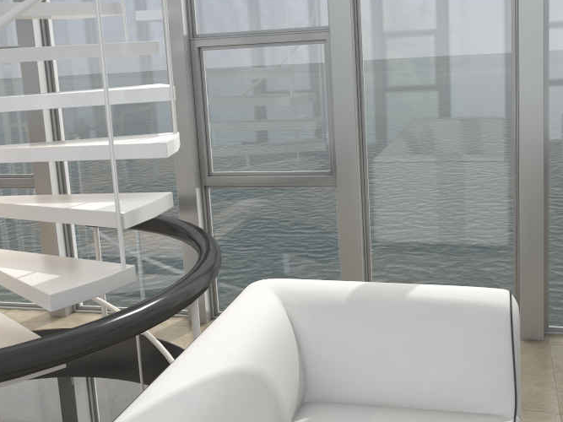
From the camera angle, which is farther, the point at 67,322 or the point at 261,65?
the point at 67,322

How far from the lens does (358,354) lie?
2.49m

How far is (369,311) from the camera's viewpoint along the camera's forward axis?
250cm

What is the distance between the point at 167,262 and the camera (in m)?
4.44

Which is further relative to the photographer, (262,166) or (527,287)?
(262,166)

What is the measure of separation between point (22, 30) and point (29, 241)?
130cm

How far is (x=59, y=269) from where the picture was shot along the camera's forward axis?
271 centimetres

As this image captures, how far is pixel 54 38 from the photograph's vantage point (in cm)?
431

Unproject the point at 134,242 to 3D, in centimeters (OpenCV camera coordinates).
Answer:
(-87, 19, 447)

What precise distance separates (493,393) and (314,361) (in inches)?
22.9

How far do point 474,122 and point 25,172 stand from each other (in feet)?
8.76

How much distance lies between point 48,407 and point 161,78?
235 centimetres

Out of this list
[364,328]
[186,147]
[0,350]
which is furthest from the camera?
[186,147]

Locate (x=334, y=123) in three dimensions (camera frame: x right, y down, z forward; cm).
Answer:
(27, -45, 385)

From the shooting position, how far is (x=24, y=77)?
14.1 ft

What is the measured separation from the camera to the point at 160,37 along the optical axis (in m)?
4.13

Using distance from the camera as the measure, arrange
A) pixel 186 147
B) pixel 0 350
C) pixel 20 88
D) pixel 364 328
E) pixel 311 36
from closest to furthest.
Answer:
pixel 0 350 < pixel 364 328 < pixel 311 36 < pixel 186 147 < pixel 20 88

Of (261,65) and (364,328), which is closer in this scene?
(364,328)

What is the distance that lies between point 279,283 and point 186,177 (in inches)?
63.9

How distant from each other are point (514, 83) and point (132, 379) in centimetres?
264

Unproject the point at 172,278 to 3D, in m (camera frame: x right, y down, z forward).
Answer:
(-0.64, 0.40, 4.45)

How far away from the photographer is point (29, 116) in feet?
14.2

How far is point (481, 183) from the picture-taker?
3.83 meters
